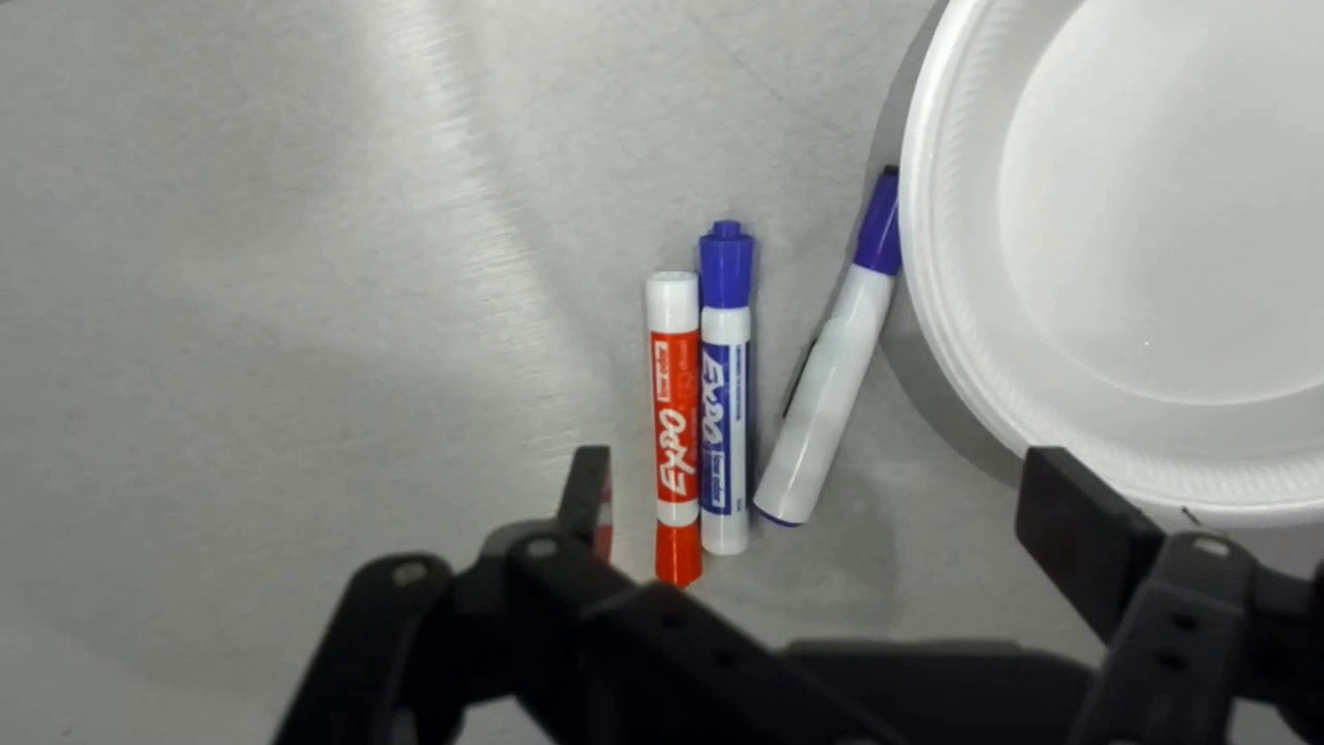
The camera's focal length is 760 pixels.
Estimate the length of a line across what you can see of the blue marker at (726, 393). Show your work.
True span ≈ 12.2 cm
Opposite edges: (726, 220), (726, 554)
Apparent span = 554 - 220 = 334 px
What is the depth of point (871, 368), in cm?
27.3
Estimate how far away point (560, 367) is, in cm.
28.2
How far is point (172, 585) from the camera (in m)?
0.328
